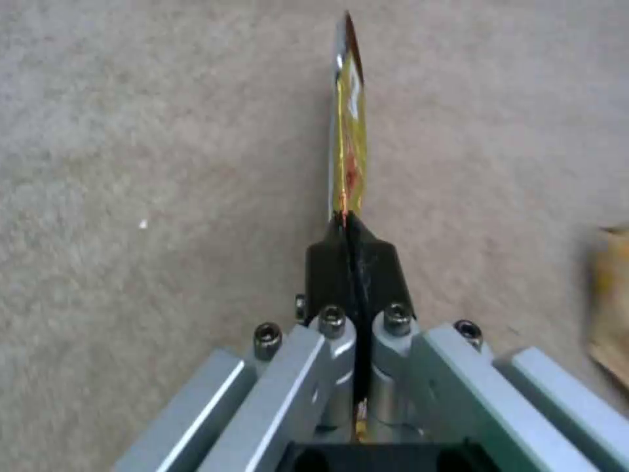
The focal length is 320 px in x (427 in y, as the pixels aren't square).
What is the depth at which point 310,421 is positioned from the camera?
0.078m

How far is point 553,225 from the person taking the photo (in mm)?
273

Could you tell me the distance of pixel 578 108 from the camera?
33.9 cm

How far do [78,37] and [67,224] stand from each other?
11.4 centimetres

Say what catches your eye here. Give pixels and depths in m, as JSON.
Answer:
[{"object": "carpet", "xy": [419, 131], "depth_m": 0.273}]

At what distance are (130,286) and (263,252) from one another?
78 millimetres

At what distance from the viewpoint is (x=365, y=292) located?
0.343ft

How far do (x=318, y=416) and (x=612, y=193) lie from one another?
0.369 m

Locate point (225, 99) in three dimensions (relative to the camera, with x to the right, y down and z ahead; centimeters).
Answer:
(-6.7, -7.7, 23.9)

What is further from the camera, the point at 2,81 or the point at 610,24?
the point at 610,24

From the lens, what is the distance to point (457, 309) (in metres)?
0.224

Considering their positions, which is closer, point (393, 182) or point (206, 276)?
point (206, 276)

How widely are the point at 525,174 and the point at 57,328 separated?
1.164 feet

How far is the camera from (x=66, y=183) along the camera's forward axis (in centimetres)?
19.2

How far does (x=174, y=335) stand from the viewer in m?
0.177

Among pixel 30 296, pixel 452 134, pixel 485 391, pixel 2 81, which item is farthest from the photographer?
pixel 452 134

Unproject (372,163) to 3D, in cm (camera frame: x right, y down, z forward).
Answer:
(4.5, -4.3, 25.0)

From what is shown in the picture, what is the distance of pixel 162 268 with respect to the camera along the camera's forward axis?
7.40 inches
